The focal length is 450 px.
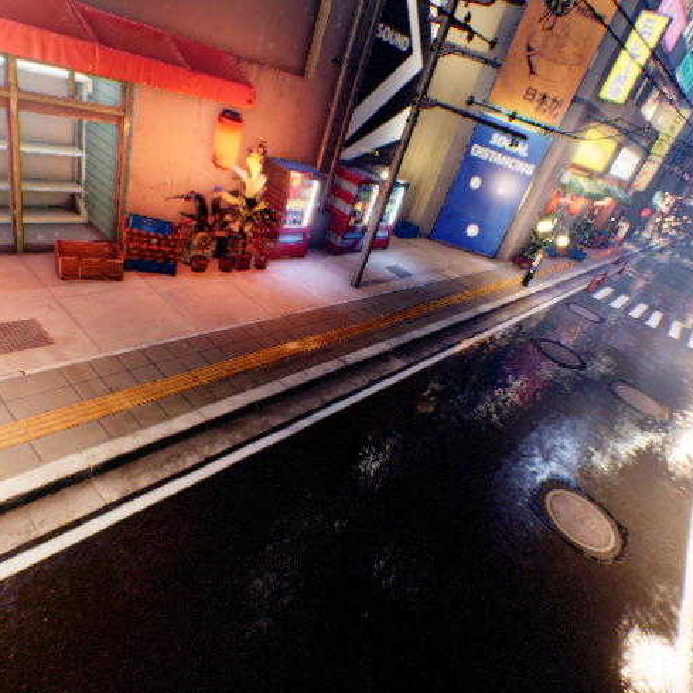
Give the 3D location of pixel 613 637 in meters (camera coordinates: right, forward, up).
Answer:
(3.05, 5.13, -3.32)

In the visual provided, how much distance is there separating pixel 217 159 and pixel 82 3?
2.74 metres

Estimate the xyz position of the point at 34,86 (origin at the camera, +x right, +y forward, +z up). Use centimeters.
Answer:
(-536, 790, 448)

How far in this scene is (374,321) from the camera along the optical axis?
950 centimetres

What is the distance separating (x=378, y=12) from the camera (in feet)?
30.9

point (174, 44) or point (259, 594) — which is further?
point (174, 44)

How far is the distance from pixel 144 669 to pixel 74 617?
73 centimetres

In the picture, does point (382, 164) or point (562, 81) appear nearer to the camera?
point (382, 164)

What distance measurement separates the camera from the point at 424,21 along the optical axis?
1074 centimetres

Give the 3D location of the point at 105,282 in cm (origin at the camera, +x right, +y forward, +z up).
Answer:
(-402, 769, 108)

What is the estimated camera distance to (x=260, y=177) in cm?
904

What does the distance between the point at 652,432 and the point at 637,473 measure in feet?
6.92

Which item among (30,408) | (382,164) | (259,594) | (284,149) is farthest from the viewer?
(382,164)

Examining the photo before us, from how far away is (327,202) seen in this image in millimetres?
11571

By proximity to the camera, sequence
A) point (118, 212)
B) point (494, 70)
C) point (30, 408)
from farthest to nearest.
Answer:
1. point (494, 70)
2. point (118, 212)
3. point (30, 408)

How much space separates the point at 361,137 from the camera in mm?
11378

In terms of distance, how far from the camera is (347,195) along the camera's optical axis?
37.8 ft

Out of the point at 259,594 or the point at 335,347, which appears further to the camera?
the point at 335,347

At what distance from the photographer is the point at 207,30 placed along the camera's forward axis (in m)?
7.84

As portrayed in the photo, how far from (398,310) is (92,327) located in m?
6.18

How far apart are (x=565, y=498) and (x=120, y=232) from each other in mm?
8980

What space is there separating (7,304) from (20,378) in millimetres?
1672

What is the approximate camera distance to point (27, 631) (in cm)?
364
